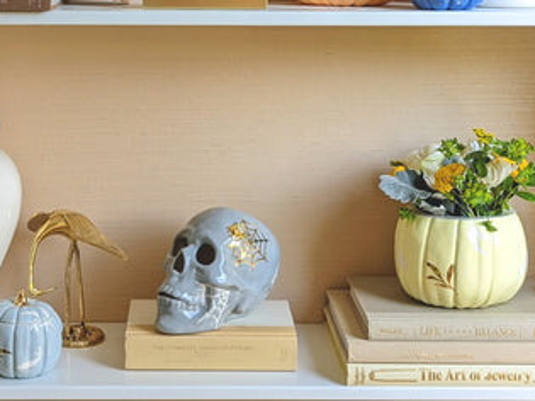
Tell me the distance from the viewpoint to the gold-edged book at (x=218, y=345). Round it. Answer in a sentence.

From where the picture was taken, the gold-edged book at (x=218, y=345) is about 2.0 m away.

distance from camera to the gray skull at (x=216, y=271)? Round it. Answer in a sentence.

The distance between the camera and the gray skull at (x=216, y=271) comes out to 2.0 m.

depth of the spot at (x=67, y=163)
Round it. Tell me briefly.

The spot at (x=67, y=163) sits 2.2 m from the camera.

